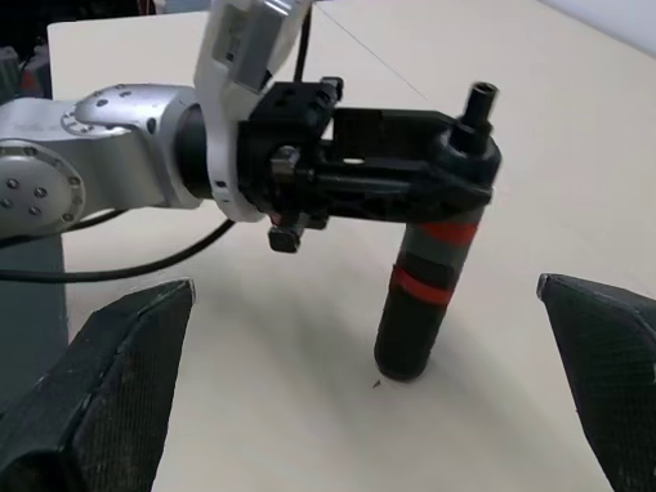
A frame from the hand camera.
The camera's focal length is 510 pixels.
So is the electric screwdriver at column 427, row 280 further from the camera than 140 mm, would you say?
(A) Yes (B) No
A

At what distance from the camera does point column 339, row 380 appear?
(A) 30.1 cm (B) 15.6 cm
A

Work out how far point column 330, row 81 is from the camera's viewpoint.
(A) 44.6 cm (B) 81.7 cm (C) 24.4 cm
C

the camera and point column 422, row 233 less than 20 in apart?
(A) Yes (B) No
A

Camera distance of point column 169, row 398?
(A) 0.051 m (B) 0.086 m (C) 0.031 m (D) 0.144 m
B

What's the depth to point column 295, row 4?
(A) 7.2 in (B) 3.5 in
A

